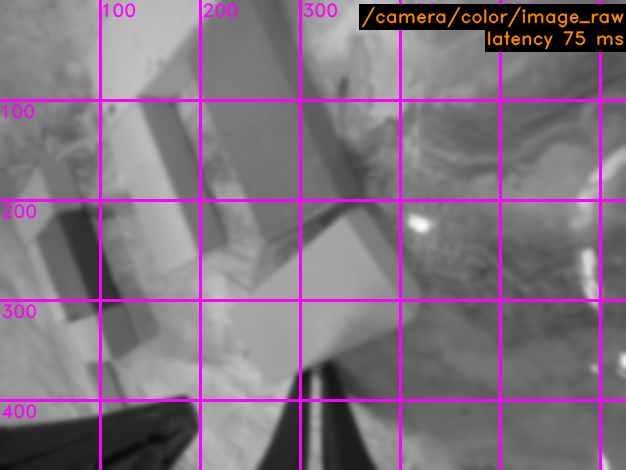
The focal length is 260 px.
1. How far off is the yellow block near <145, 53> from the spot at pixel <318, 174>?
About 0.077 meters.
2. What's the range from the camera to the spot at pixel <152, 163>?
The camera is 0.100 meters from the spot at pixel <152, 163>.
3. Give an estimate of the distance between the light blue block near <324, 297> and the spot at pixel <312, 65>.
Straight line: 0.061 meters.
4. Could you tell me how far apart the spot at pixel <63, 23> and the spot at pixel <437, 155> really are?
I get 0.199 meters.
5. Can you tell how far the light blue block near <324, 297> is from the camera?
I'd say 0.073 meters.
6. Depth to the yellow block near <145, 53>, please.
Somewhere near 0.089 meters.
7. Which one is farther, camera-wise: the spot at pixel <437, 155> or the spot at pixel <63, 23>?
The spot at pixel <63, 23> is further away.
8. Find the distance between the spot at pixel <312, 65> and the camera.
Its depth is about 0.075 meters.
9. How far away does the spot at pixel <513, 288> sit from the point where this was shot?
It's 0.063 meters away.
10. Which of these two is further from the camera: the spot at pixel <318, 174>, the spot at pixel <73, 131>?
The spot at pixel <73, 131> is further.
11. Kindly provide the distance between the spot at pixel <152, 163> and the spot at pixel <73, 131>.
I'd say 0.109 meters.
